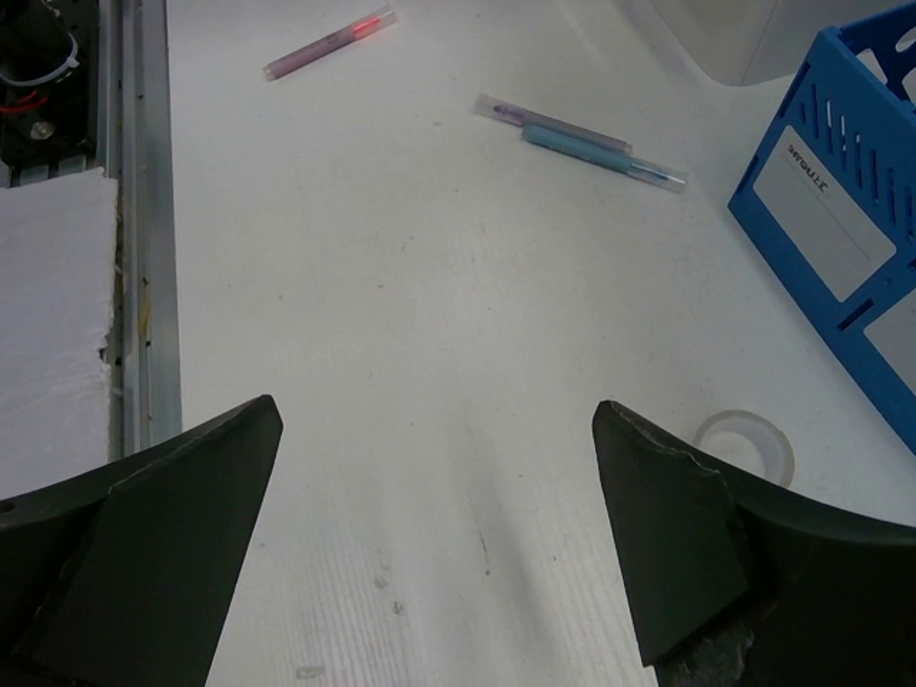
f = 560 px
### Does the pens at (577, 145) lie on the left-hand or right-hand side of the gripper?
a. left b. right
b.

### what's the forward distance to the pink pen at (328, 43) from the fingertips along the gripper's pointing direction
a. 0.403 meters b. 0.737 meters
a.

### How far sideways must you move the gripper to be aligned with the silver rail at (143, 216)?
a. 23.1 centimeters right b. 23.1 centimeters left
b.

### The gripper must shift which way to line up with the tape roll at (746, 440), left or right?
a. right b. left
a.

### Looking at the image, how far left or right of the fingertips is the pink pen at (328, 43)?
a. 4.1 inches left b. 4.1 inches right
a.

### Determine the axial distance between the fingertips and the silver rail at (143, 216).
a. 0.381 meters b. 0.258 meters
b.

